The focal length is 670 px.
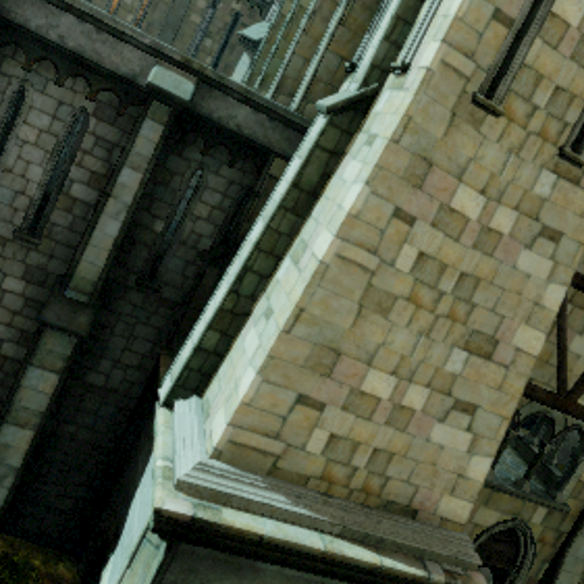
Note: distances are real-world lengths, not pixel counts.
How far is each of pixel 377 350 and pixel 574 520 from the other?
8282 mm

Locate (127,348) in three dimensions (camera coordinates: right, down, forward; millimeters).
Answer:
(-3133, 1085, 13519)

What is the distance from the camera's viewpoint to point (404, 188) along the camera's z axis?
350 inches

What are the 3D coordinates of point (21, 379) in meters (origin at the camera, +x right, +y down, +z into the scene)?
(-4.73, 1.54, 12.54)

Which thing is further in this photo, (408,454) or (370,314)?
(408,454)

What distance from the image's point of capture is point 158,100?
11702 millimetres

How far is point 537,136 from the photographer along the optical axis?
9044mm

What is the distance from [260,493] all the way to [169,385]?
2.68m

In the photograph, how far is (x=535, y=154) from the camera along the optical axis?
913 centimetres

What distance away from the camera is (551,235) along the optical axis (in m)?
9.51

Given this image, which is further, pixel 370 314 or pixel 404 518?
pixel 404 518

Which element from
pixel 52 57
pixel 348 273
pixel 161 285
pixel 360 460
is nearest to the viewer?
pixel 348 273

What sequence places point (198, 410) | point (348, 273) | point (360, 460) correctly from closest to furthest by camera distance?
point (348, 273)
point (360, 460)
point (198, 410)

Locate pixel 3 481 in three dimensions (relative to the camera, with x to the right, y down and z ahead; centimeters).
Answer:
(-517, 343, 1288)

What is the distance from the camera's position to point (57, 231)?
41.6 feet

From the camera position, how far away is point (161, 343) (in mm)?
13491

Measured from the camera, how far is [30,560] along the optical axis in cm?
1319

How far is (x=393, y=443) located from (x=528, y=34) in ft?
20.0

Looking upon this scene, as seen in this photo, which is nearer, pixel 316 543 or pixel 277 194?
pixel 316 543

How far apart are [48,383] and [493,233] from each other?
8.36 m

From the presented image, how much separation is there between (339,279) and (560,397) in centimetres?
673

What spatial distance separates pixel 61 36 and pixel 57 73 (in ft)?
2.17

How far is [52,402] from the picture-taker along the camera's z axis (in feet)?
41.7
